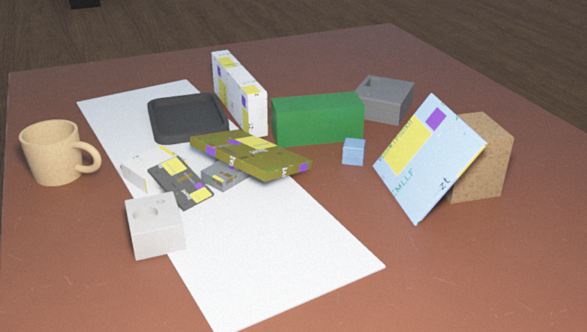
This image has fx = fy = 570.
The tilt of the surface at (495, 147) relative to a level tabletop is 90 deg.
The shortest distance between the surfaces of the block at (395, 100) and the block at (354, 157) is 4.6 inches.
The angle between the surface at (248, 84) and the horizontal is 0 deg.
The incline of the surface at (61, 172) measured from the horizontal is 84 deg.
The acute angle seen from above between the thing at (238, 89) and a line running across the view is 67 deg.
